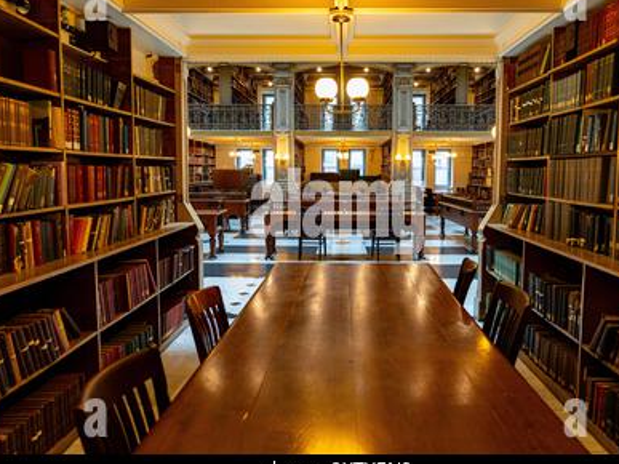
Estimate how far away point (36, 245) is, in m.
2.59
